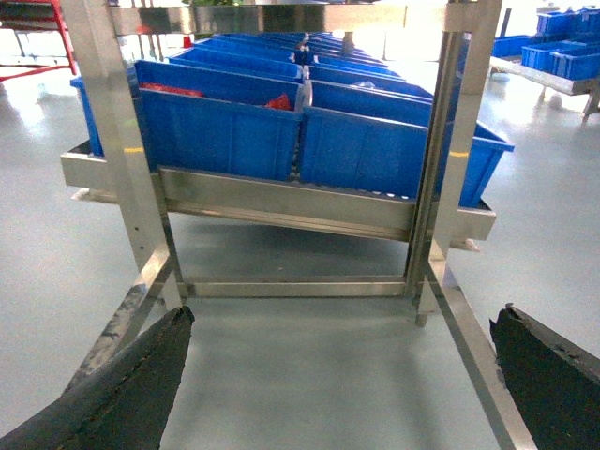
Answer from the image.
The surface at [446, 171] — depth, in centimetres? 69.3 centimetres.
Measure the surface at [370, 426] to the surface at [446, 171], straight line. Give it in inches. Around 19.1 inches.
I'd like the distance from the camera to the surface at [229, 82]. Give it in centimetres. It's 106.1 centimetres away.
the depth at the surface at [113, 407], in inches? 2.8 inches or so.
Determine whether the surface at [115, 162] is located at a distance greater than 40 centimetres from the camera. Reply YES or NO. YES
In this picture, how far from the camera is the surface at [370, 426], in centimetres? I'd say 67.7 centimetres.
